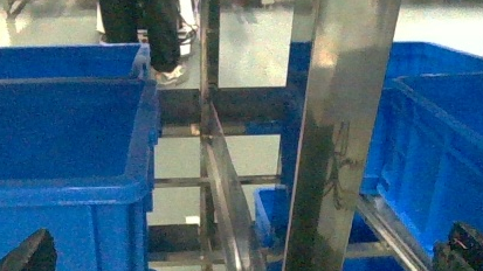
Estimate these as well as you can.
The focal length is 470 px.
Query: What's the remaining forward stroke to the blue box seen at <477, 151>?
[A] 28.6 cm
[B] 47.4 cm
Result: A
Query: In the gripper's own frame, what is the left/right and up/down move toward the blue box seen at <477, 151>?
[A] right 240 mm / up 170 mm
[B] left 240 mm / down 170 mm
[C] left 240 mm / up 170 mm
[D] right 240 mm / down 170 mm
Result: D
